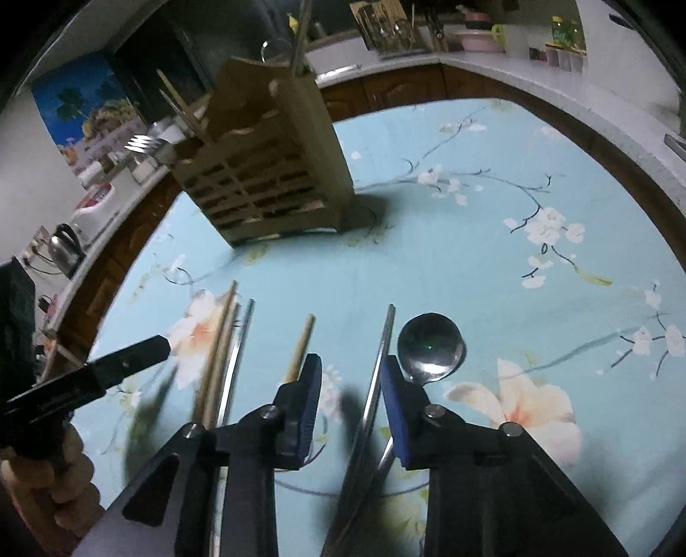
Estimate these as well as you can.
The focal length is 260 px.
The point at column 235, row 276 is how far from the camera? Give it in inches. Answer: 9.5 inches
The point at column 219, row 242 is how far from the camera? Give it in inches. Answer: 11.7 inches
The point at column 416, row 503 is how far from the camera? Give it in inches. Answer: 3.6 inches
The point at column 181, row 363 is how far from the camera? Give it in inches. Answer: 7.7 inches
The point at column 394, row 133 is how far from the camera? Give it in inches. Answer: 13.0 inches
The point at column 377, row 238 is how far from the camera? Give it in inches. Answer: 8.1 inches
